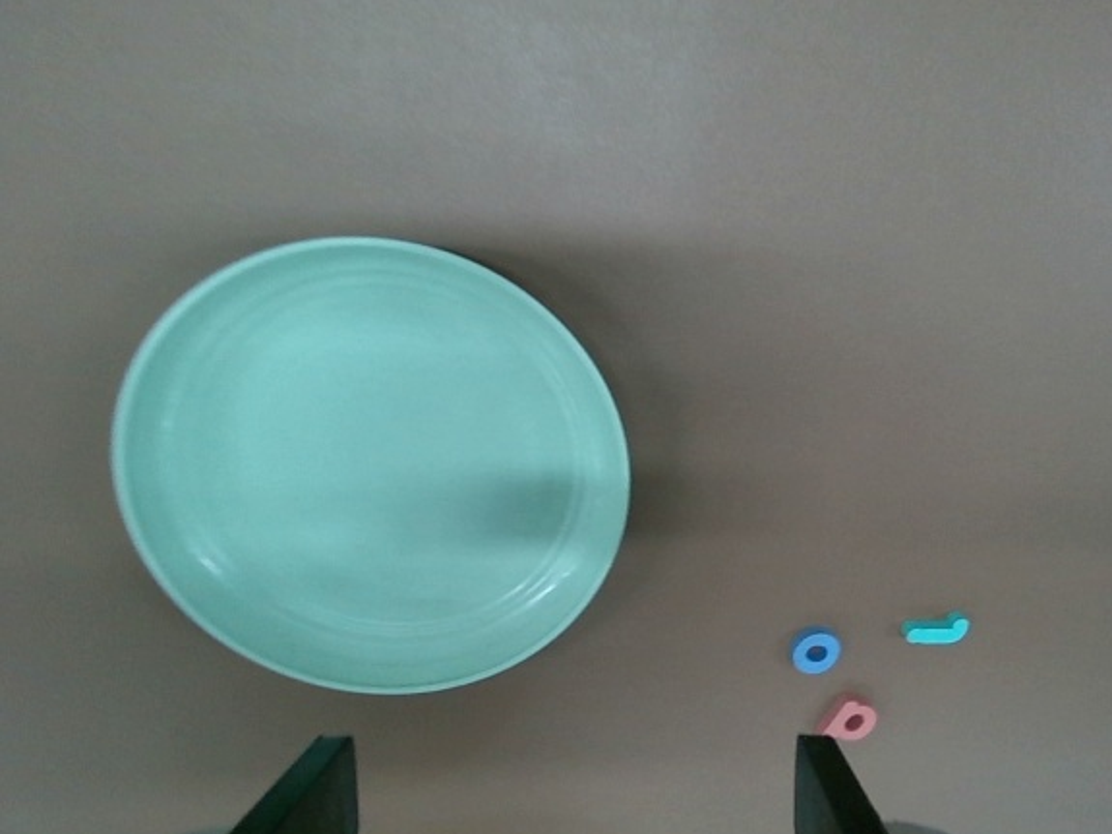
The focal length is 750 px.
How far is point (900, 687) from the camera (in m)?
0.406
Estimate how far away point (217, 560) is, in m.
0.316
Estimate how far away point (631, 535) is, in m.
0.350
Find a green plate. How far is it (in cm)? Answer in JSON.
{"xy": [372, 449], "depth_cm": 31.5}
